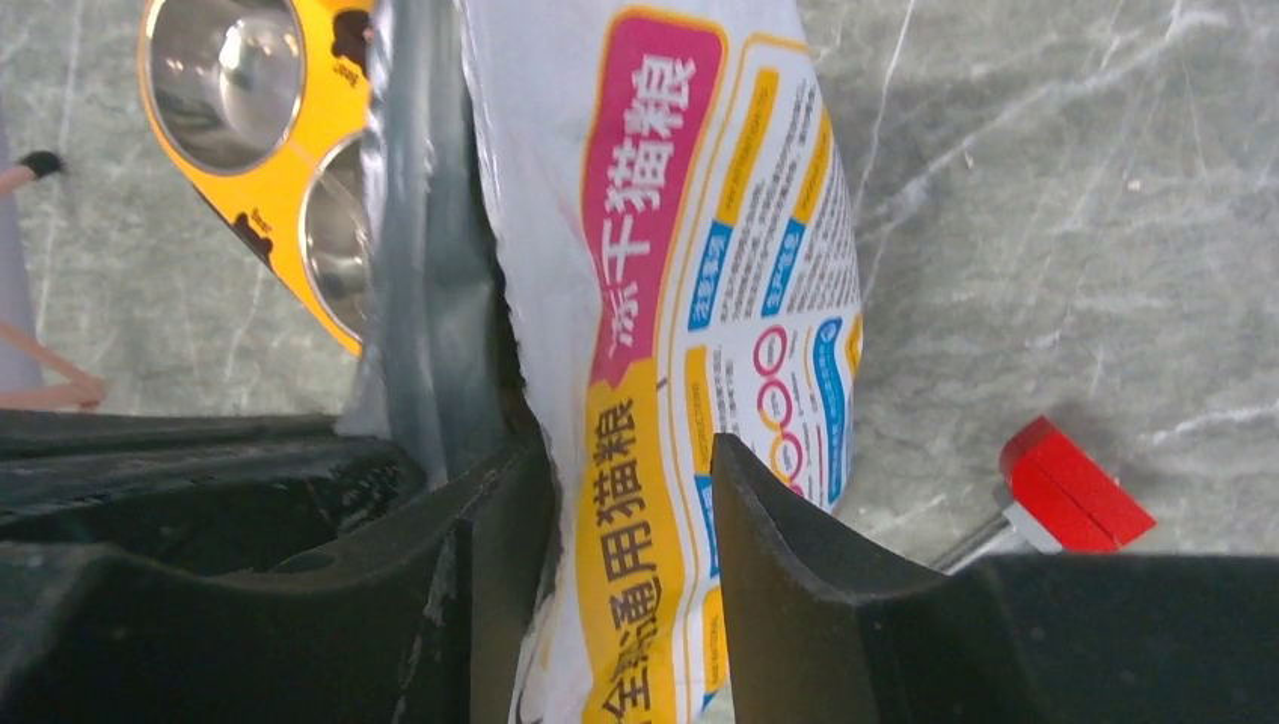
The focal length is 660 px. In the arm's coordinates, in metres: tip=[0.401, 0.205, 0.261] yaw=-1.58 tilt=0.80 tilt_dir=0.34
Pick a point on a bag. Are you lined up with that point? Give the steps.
Bag: pixel (709, 272)
Where the gripper would land if it went straight down: (665, 415)
Error right in the image ≈ 0.006 m
Error up in the image ≈ 0.038 m
Image right, in the arm's axes = (cos(yaw), sin(yaw)) = (cos(-1.58), sin(-1.58)) = (-0.009, -1.000)
Image up, in the arm's axes = (-sin(yaw), cos(yaw)) = (1.000, -0.009)
Move = error right × image right + error up × image up = 0.006 × (-0.009, -1.000) + 0.038 × (1.000, -0.009) = (0.038, -0.006) m
New position = tip + move = (0.401, 0.205) + (0.038, -0.006) = (0.439, 0.199) m
Length of the move = √(0.038² + (-0.006)²) = 0.038 m
Lined up (within 0.02 m)? 0.038 ≥ 0.02, so no
